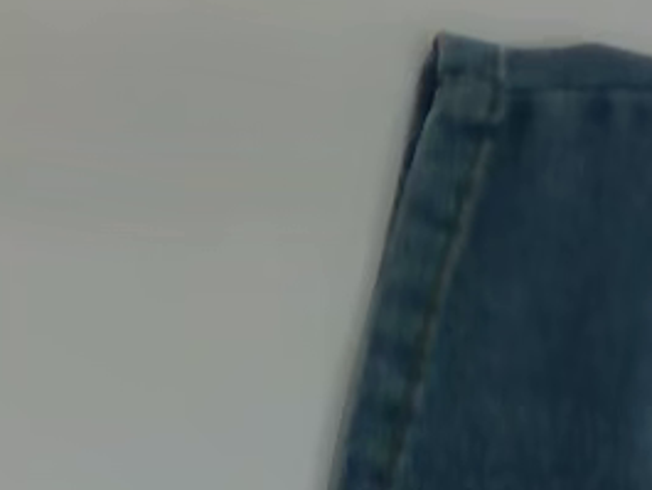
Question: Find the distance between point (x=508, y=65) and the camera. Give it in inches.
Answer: It's roughly 16.9 inches from the lens.

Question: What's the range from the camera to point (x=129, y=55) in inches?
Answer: 16.6 inches or so.

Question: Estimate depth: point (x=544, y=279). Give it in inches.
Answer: The depth is 16.1 inches.

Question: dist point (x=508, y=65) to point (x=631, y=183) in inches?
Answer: ~1.9 inches

